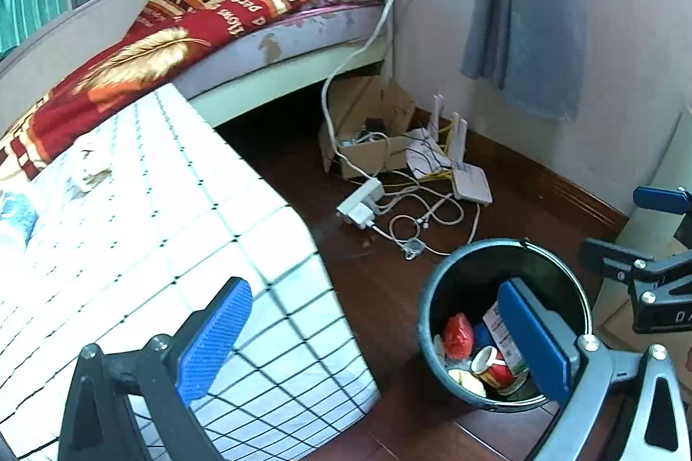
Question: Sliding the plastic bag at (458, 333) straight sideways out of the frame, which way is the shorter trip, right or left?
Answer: right

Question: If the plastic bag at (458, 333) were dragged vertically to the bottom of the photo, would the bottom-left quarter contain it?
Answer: no

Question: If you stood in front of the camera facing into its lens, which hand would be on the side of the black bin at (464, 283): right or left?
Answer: left

